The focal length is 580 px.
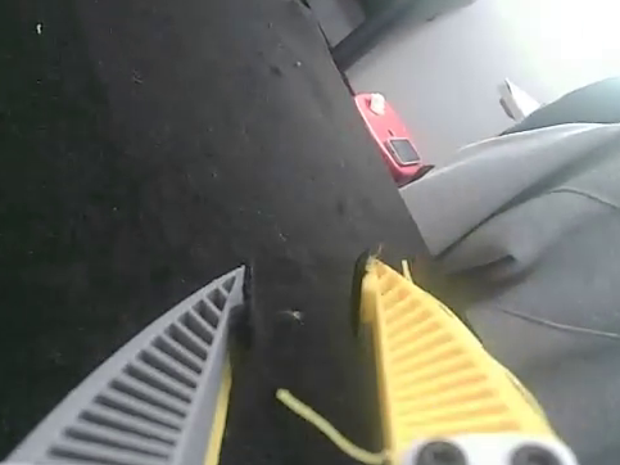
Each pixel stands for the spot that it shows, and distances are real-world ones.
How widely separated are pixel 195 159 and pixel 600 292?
476mm

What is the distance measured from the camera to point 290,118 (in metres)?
0.425

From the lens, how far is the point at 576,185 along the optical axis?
24.02 inches

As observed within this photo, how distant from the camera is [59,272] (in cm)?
22.4

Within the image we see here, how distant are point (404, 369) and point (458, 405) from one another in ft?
0.040

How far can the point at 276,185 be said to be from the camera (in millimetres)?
366

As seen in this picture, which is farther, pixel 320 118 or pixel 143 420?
pixel 320 118

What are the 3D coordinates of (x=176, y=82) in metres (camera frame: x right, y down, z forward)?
(-0.078, -0.088, 0.339)

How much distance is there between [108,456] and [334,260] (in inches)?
11.67

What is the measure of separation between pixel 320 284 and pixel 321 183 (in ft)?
0.297

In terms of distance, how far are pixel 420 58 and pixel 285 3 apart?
6.947ft

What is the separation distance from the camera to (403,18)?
2428mm

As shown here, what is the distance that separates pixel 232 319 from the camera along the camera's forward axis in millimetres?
118

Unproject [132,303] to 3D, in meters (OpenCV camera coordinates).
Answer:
(-0.072, 0.029, 0.242)

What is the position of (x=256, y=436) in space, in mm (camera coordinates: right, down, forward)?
(-23, 87, 258)

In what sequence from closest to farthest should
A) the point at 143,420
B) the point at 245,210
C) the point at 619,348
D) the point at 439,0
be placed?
the point at 143,420
the point at 245,210
the point at 619,348
the point at 439,0

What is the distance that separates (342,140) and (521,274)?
292 millimetres

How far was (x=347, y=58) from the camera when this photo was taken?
2.489 m

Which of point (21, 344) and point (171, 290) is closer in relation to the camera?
point (21, 344)

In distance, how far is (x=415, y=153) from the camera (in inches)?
67.01

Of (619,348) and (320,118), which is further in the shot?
(619,348)

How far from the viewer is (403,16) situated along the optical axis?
2395 millimetres

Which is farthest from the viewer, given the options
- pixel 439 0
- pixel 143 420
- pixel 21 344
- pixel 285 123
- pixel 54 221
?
pixel 439 0
